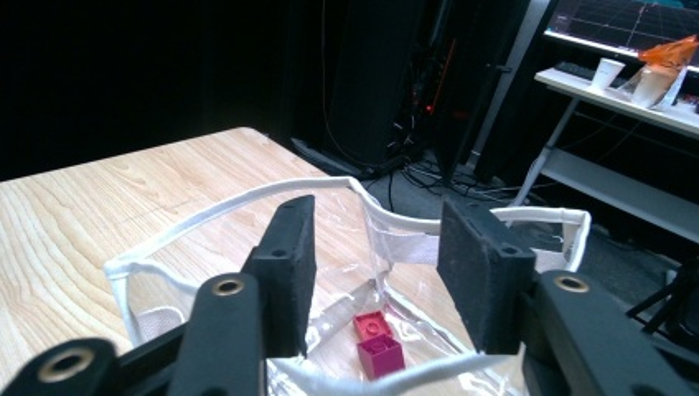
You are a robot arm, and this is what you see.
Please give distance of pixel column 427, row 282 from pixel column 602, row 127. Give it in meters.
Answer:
Roughly 1.62 m.
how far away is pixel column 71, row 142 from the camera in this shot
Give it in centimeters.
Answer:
Roughly 118 cm.
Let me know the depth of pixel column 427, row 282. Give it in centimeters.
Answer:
Roughly 44 cm.
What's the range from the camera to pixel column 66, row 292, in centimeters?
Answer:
Roughly 34 cm.
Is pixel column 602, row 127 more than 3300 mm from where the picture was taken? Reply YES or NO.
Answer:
NO.
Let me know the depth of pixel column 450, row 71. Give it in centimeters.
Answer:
Roughly 188 cm.
